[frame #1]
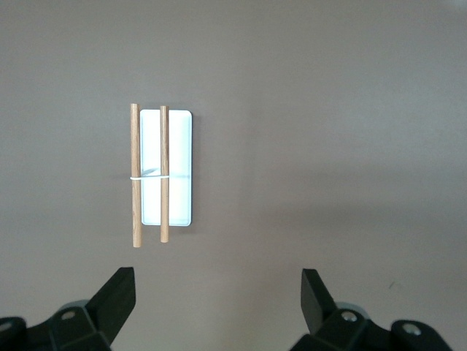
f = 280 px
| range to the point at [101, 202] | 24.2 inches |
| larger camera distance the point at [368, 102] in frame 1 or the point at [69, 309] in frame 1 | the point at [368, 102] in frame 1 |
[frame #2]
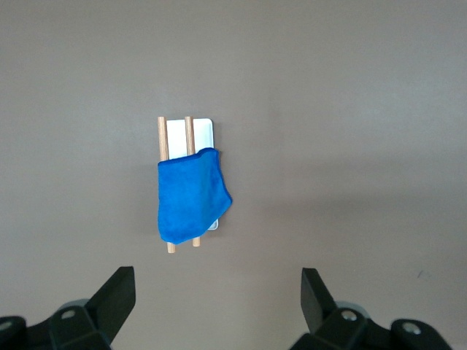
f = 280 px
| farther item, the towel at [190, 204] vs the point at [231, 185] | the point at [231, 185] |
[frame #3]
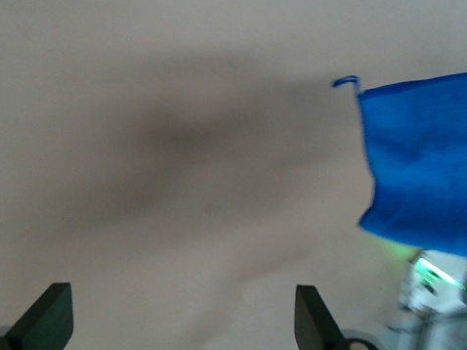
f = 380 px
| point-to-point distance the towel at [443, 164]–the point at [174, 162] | 13.8 inches |
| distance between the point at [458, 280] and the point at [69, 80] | 43.9 inches |
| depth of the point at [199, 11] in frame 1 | 22.2 inches |
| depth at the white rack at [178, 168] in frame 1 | 23.3 inches |
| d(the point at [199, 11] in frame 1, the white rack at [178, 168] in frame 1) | 12.6 inches |
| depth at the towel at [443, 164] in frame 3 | 14.9 inches |
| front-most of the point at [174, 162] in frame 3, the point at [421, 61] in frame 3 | the point at [174, 162] in frame 3 |
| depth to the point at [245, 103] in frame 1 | 23.0 inches |
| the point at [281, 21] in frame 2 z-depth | 22.9 inches |
